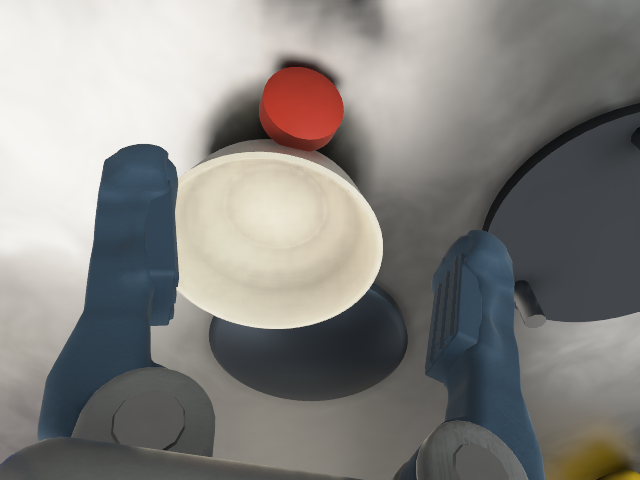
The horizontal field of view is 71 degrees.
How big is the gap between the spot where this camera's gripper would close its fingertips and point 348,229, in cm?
12.3

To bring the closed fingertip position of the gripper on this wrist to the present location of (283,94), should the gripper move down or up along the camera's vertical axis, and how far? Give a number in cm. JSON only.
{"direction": "up", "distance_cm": 5.6}

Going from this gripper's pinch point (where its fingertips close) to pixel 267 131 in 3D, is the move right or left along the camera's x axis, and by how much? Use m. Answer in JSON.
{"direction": "left", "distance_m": 0.022}

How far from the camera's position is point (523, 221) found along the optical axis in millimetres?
250

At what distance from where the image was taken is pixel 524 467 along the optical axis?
75 mm

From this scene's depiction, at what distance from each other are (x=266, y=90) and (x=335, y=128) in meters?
0.033

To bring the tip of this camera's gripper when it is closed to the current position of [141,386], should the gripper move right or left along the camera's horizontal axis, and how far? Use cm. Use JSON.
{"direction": "left", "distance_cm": 2.4}

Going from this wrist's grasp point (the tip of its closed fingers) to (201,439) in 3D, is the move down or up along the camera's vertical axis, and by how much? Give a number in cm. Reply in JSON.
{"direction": "down", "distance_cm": 3.2}

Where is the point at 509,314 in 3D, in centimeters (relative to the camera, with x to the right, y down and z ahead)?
(4.4, 1.7, 10.6)

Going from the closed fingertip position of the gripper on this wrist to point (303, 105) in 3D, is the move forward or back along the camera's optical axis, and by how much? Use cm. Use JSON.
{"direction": "forward", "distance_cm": 6.8}

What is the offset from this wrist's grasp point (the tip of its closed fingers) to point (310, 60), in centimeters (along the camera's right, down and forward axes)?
(-0.3, -7.6, 8.1)

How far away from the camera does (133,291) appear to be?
79 mm

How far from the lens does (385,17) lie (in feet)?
0.632

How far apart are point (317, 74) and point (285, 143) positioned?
0.035 metres

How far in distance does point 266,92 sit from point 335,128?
33 mm

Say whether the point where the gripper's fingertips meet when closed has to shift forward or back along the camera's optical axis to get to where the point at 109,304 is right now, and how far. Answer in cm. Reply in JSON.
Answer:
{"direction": "back", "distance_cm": 4.7}

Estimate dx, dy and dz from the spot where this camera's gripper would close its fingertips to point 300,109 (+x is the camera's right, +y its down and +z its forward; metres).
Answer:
(-0.007, -0.050, 0.067)

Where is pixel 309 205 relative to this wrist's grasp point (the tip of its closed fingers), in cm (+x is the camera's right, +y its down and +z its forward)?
(-0.5, -1.4, 12.3)

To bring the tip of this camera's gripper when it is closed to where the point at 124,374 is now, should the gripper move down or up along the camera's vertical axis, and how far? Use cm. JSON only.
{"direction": "down", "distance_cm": 2.5}

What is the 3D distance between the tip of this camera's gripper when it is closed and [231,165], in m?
0.115
